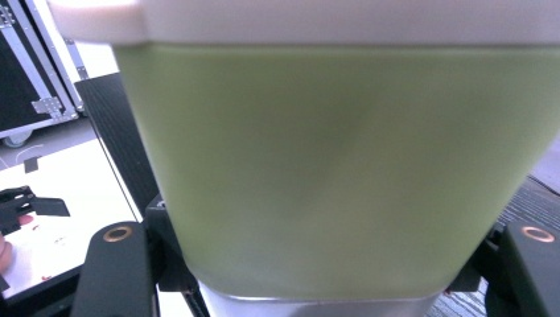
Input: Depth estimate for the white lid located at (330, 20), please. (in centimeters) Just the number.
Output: 4
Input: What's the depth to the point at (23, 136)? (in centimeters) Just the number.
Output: 161
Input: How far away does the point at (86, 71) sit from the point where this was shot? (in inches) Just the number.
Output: 64
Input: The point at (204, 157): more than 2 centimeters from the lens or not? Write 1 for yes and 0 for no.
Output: 1
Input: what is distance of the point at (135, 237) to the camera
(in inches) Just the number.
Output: 3
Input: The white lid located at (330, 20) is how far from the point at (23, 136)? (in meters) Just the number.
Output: 2.14
